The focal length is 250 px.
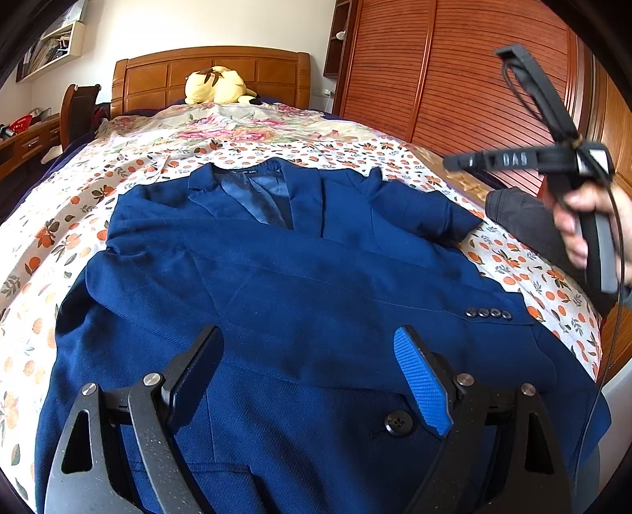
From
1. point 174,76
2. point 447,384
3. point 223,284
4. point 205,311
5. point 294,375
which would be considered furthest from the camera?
point 174,76

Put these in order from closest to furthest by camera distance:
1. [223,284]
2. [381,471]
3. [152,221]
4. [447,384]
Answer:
[447,384], [381,471], [223,284], [152,221]

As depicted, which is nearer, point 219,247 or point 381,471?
point 381,471

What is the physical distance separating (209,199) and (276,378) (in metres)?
0.277

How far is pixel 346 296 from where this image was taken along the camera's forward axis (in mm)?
198

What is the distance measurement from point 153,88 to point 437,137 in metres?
1.590

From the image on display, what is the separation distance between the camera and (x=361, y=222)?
31.3cm

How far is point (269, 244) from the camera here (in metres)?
0.247

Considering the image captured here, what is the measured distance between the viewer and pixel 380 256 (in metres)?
0.253

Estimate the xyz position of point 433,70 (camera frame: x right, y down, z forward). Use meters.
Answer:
(0.513, -0.811, 0.750)

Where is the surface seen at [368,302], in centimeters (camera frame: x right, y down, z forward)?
(4.3, 3.7, 19.5)

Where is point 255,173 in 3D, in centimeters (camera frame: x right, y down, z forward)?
(-10.5, -14.6, 40.7)

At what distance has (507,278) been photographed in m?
0.269

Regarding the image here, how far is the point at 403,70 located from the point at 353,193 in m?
1.061

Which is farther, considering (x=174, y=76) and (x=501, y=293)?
(x=174, y=76)

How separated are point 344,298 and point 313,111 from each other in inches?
63.87

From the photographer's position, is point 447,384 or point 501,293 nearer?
point 447,384

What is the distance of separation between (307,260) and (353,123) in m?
0.903

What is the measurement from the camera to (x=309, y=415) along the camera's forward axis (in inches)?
4.59

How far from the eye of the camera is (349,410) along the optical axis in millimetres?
121

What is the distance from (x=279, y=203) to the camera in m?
0.335

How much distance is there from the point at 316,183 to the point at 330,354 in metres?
0.279

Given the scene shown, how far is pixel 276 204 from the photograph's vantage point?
13.14 inches
